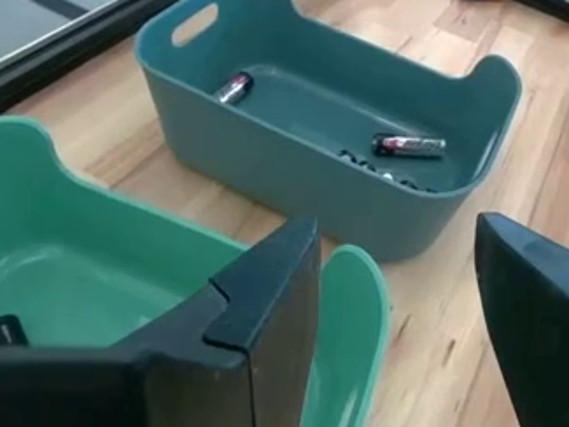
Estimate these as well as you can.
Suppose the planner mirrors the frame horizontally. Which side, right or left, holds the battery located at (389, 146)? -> left
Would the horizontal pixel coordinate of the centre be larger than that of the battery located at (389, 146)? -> no
